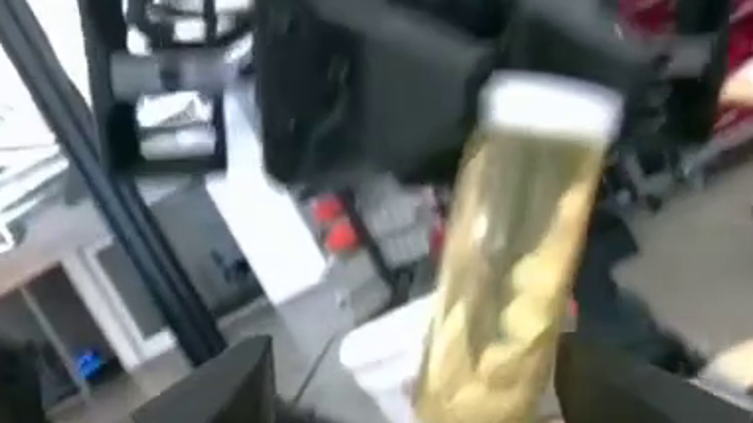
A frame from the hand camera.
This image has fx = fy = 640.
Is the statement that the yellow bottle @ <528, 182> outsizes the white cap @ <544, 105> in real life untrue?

no

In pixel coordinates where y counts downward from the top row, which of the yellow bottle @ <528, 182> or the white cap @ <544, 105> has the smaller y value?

the white cap

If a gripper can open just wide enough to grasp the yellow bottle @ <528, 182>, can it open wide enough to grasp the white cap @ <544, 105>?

yes

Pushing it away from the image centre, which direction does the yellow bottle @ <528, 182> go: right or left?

right

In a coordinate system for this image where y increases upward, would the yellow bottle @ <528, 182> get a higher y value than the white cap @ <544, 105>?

no

